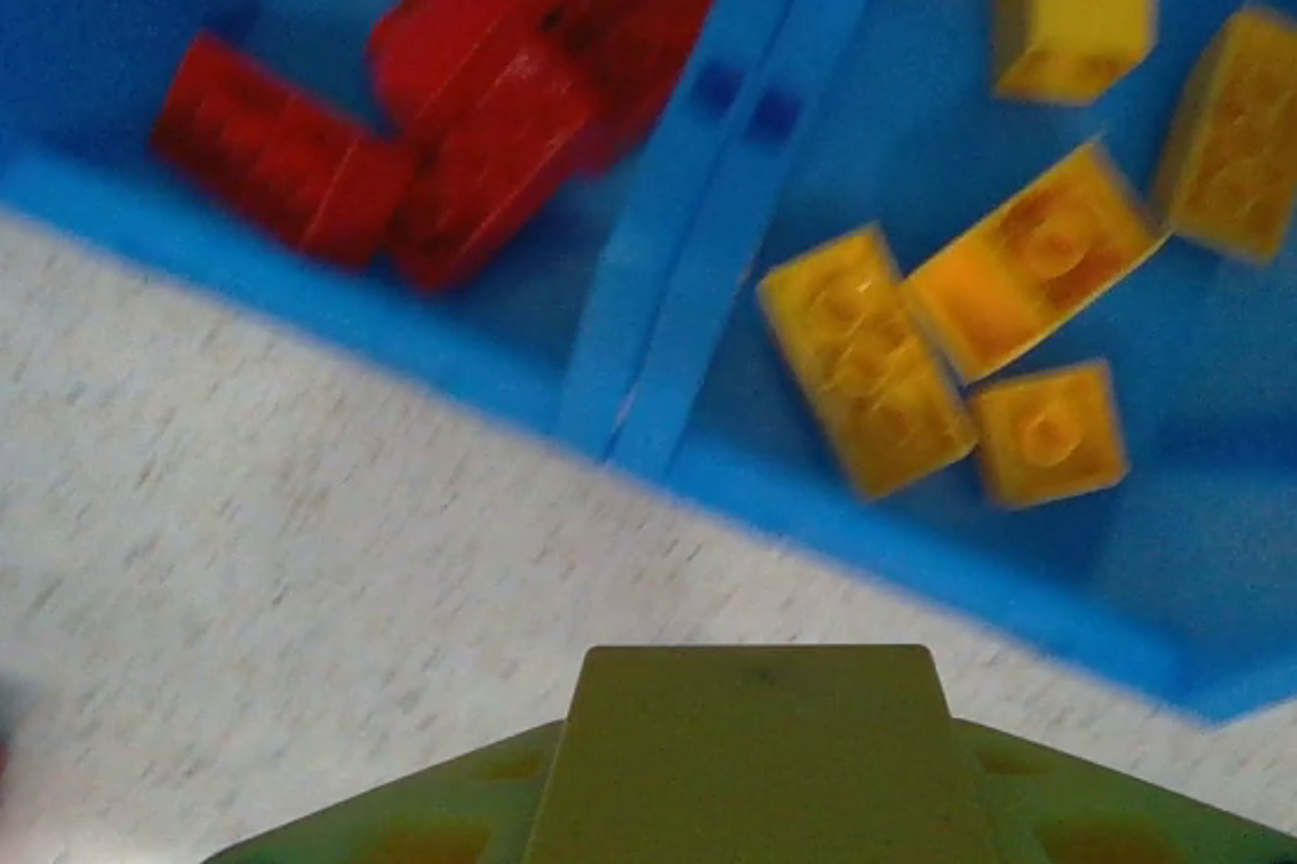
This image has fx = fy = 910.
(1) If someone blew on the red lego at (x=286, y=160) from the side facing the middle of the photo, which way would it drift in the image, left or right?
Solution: Left
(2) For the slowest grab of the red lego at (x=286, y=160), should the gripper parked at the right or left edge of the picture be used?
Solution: Right
